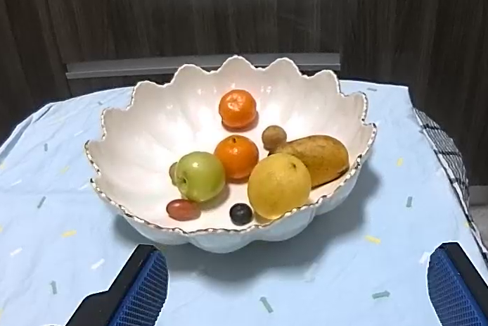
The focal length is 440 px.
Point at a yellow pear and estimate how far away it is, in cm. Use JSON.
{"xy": [278, 186], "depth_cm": 35.5}
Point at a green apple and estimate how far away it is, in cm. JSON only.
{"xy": [200, 174], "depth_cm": 38.8}
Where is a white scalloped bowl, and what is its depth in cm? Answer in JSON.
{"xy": [143, 141], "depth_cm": 46.8}
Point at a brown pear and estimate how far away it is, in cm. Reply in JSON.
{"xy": [315, 155], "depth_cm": 40.1}
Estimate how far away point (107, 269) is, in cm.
34.8
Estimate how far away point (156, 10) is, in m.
0.768
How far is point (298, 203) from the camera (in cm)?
36.4
